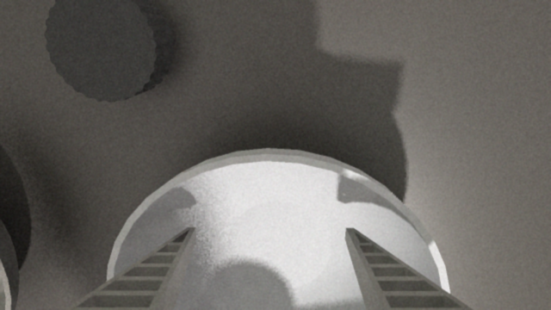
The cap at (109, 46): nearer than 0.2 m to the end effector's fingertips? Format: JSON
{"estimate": true}
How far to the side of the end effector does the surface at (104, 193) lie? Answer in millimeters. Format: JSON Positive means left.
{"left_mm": 98}
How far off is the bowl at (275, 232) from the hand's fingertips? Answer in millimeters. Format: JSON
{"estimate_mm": 30}
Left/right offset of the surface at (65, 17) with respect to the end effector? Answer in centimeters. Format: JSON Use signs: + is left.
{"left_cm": 8.9}
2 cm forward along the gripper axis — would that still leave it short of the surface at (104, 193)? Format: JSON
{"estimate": true}
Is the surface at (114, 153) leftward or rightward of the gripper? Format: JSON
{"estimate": "left"}
